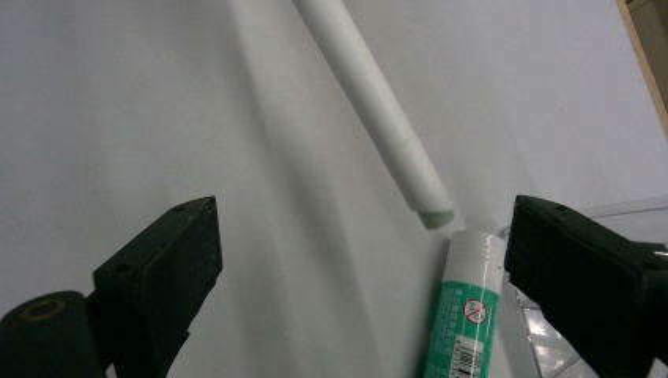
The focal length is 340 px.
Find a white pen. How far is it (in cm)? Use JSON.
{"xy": [371, 101], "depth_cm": 9.9}
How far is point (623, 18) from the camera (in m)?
0.337
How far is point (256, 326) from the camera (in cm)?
12.7
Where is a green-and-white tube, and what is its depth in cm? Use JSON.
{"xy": [460, 314], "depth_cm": 14.5}
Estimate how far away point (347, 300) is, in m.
0.146
